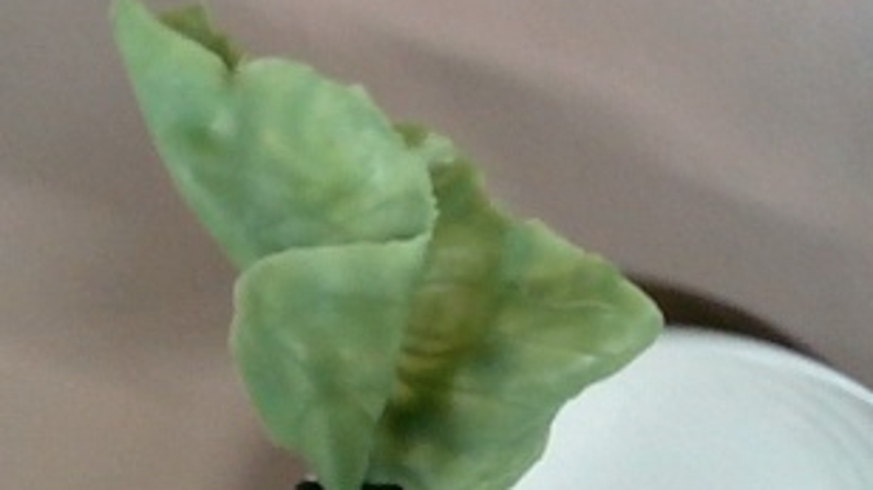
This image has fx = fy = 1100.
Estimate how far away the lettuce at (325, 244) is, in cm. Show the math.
True size ~ 8.4 cm
Edge pixels: (119, 47), (541, 450)
Size in pixels = sqrt((541 - 119)**2 + (450 - 47)**2) = 584 px
Distance = focal length * true size / size in pixels = 1100 * 8.4 / 584 = 15.8 cm
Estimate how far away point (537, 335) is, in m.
0.157
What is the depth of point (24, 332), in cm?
29.0
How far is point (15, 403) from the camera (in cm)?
29.8
